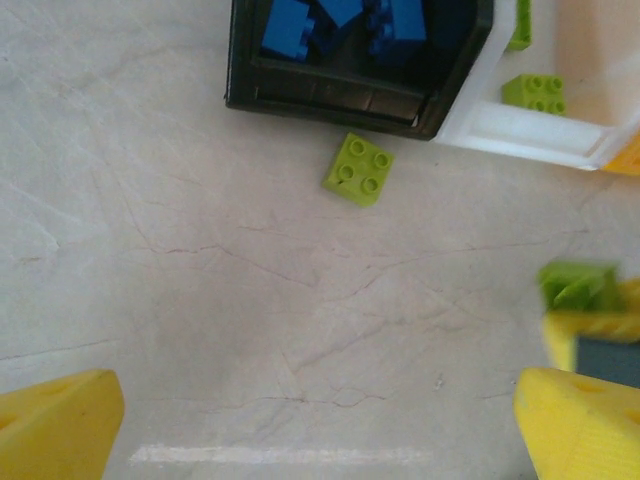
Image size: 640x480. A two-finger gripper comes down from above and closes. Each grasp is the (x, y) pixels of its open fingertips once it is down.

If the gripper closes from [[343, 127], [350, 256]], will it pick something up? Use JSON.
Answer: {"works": false, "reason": "blocked"}

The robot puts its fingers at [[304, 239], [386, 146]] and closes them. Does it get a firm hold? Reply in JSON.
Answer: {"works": false, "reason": "blocked"}

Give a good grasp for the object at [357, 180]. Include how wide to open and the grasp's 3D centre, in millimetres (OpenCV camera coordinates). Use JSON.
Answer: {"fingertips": [[317, 157], [389, 189]], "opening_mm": 49, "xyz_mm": [25, -41, 241]}

